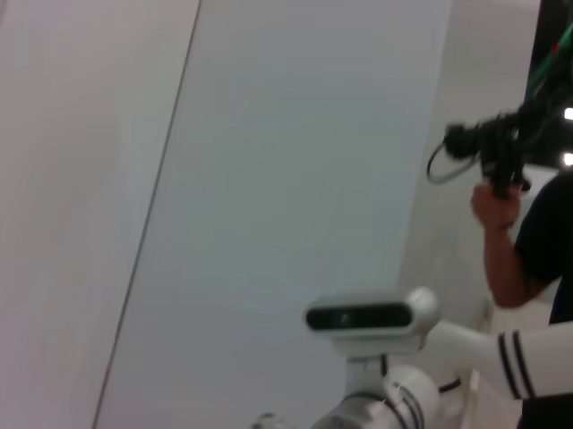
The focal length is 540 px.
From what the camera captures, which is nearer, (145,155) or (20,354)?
(20,354)

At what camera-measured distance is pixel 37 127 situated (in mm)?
500

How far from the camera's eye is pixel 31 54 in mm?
477

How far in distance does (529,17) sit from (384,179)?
1125mm

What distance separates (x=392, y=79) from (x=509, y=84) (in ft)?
3.092

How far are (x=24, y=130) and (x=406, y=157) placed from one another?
49.7cm

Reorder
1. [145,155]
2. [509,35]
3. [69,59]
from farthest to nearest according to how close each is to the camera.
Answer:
[509,35] → [145,155] → [69,59]

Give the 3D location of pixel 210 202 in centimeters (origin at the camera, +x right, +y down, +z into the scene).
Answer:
(-10.0, -2.1, 78.0)

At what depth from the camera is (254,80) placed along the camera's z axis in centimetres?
79.3

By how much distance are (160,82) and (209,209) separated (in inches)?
7.29

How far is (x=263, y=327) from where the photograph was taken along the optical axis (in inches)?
30.11

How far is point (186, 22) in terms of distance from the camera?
0.781 metres

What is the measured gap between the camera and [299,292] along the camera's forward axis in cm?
76.6

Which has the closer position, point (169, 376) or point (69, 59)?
point (69, 59)

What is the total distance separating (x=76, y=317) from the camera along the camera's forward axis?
632mm

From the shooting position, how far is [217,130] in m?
0.788

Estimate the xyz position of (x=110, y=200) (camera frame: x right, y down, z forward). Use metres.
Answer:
(-0.204, -0.020, 0.659)

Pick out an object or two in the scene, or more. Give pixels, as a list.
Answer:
- person (524, 240)
